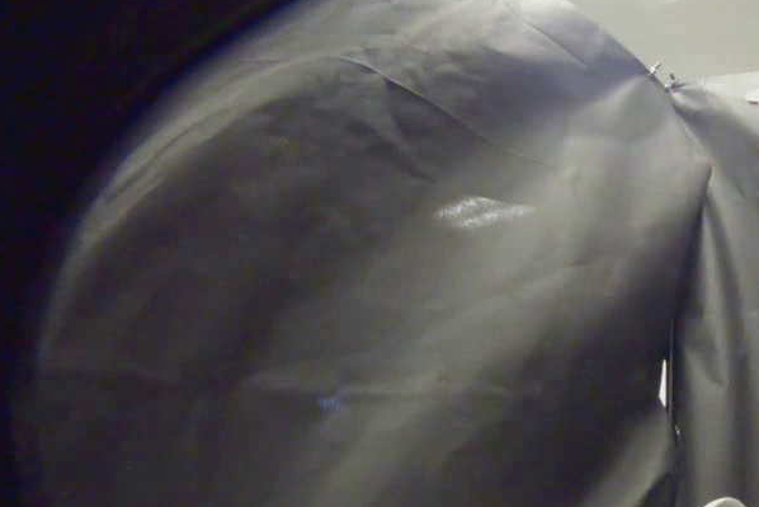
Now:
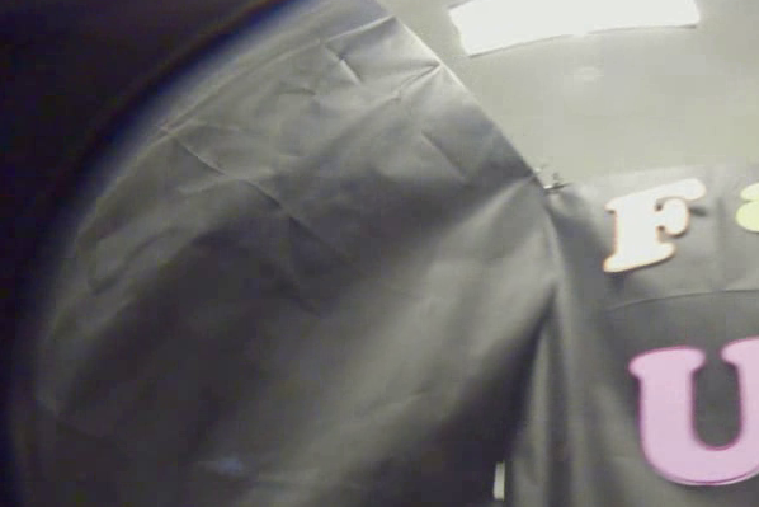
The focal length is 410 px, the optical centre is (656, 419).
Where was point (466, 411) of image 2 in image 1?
[635, 291]
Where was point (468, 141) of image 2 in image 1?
[578, 36]
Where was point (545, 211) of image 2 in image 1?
[671, 105]
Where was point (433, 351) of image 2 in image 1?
[586, 220]
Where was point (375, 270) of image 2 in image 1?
[495, 137]
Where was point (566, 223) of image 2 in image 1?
[698, 115]
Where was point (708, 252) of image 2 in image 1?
out of view
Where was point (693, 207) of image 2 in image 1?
out of view
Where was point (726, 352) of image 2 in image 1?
out of view
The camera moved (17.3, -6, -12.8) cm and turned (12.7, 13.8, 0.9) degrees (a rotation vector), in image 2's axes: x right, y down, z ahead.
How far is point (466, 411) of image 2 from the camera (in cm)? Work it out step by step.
Same point in image 1: (635, 291)
Lens distortion: too large to triangulate
Estimated depth ≈ 66.4 cm
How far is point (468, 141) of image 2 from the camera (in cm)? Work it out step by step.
Same point in image 1: (578, 36)
Lens distortion: too large to triangulate
Estimated depth ≈ 81.6 cm
